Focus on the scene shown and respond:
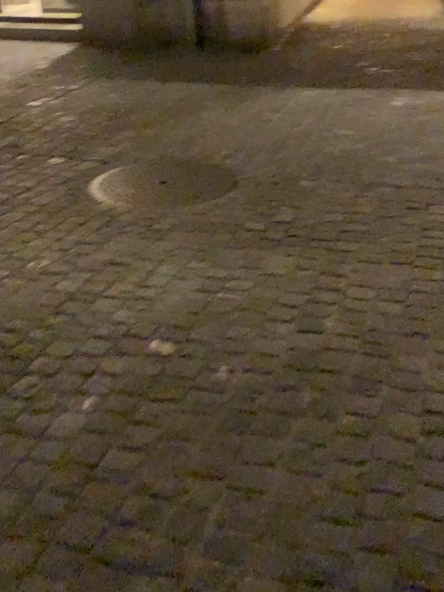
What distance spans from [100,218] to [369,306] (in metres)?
1.38

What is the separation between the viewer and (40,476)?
186cm

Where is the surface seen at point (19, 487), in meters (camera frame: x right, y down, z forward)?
(-0.48, 0.45, 1.83)

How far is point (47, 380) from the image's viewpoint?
7.21ft

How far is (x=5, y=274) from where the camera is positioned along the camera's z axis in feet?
9.30

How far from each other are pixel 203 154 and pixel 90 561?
284 cm

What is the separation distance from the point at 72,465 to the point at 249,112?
3.43m

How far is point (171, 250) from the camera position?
9.77 ft

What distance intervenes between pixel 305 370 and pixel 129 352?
0.54 m

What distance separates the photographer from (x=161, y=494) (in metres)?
1.78

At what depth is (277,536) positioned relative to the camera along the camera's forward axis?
65.2 inches

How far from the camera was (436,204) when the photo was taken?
3311 millimetres

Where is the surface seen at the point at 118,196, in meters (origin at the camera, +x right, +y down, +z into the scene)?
(-0.49, -0.47, 3.57)

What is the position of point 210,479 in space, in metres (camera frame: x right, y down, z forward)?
(-0.03, 0.44, 1.81)

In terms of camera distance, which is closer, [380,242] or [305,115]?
[380,242]

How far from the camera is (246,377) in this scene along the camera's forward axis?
7.10 feet

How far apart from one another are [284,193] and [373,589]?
2.26m

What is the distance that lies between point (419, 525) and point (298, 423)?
0.43 metres

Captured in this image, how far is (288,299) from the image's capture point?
8.39ft
